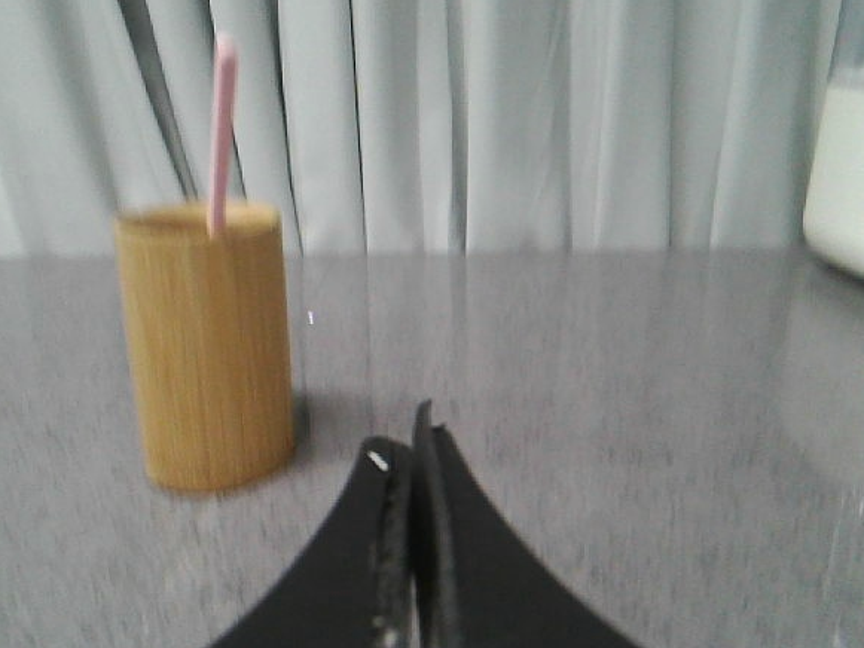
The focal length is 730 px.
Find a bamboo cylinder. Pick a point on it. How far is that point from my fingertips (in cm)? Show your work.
Where the fingertips would meet: at (414, 489), depth ≈ 11.7 cm
Bamboo cylinder: at (202, 299), depth ≈ 33.8 cm
Ahead = object depth - fingertip depth = 33.8 - 11.7 = 22.1 cm
Right of the fingertips ≈ -9.2 cm
Down from the fingertips ≈ -2.7 cm
Total distance = √(ahead² + right² + down²) = √(22.1² + (-9.2)² + (-2.7)²) = 24.1 cm
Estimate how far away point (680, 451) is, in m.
0.392
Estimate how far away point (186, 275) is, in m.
0.334
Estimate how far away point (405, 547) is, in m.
0.089
